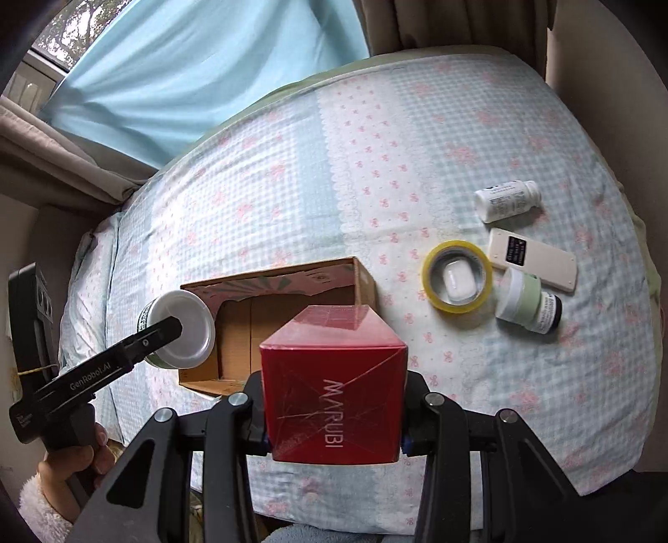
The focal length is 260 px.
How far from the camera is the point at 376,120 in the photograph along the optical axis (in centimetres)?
42.7

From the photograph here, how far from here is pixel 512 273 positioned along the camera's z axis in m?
0.258

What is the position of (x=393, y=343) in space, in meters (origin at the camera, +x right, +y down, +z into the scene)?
(0.016, 0.016, 0.068)

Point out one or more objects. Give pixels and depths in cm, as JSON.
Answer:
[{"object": "white bottle", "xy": [507, 199], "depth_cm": 28.0}, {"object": "red carton", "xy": [334, 389], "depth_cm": 6.7}, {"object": "white remote", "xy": [532, 259], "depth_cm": 27.8}, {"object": "small white case", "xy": [457, 280], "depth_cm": 31.7}, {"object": "small pale green jar", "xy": [526, 303], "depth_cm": 24.1}]

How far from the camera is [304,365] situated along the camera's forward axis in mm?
68

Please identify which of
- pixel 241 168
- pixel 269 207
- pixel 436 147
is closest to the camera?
pixel 436 147

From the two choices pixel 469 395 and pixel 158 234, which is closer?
pixel 469 395

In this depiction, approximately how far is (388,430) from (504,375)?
0.311 meters

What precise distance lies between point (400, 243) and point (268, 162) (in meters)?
0.347

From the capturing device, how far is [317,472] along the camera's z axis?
0.334 metres

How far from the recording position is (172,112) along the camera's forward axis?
0.699m

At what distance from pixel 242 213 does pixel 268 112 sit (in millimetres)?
307

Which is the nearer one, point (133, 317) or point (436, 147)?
point (436, 147)

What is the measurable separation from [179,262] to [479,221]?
644 mm

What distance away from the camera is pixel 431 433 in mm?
65

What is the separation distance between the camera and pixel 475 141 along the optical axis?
347 mm

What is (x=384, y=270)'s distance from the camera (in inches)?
14.80

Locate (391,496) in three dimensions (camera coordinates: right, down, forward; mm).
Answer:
(88, 322, 285)
